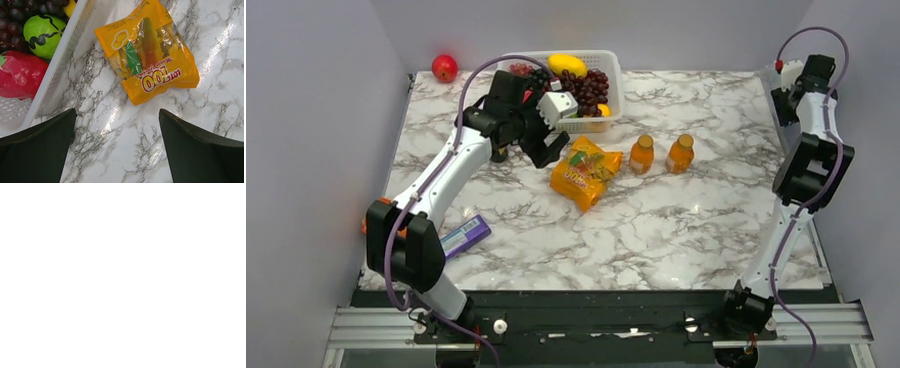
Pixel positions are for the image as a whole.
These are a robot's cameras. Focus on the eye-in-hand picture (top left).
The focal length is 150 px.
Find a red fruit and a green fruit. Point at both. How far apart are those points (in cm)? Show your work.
Red fruit: at (19, 74), depth ≈ 25.2 cm
Green fruit: at (44, 34), depth ≈ 24.8 cm
Offset in the image plane ≈ 8.0 cm
Depth offset = 25.2 − 24.8 = 0.4 cm
Total distance = √(offset in the image plane² + depth offset²) = √(8.0² + 0.4²) = 8.0 cm
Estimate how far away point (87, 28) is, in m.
0.327
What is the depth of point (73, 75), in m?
0.337
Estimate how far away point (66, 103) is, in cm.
34.2
